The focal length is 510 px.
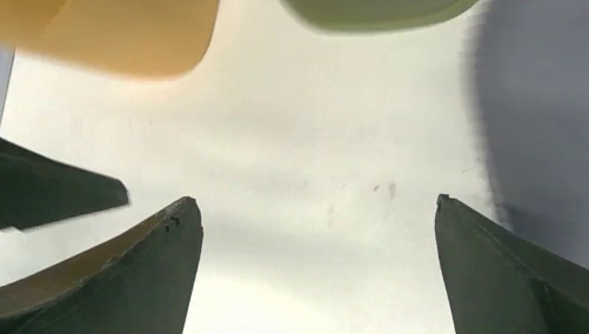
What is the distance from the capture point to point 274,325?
54.0 cm

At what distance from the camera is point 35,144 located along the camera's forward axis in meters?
0.729

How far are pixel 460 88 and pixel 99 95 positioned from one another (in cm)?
46.8

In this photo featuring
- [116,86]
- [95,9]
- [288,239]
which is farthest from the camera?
[116,86]

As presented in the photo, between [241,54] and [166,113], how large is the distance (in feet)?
0.402

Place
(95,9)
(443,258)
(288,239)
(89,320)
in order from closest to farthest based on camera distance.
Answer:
(89,320), (443,258), (95,9), (288,239)

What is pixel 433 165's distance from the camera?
48.1 cm

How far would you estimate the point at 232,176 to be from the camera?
579mm

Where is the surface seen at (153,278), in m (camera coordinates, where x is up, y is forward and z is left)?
(-0.023, 0.110, 0.030)

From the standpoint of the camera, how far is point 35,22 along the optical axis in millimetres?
428

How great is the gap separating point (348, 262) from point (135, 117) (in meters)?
0.333

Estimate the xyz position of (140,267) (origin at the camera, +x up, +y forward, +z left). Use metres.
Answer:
(-0.020, 0.103, 0.030)

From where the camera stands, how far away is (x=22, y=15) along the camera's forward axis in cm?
41.3

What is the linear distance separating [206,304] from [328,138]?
233mm

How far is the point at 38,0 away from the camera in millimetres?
411

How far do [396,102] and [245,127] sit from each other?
0.177 meters

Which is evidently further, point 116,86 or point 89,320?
point 116,86

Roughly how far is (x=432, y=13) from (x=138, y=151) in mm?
389

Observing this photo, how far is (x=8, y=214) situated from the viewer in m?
0.287

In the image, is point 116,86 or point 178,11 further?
point 116,86

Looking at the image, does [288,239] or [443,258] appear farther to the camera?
[288,239]

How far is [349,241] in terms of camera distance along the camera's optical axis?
20.15 inches

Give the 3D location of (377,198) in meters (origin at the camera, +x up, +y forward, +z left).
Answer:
(-0.030, 0.503, -0.084)
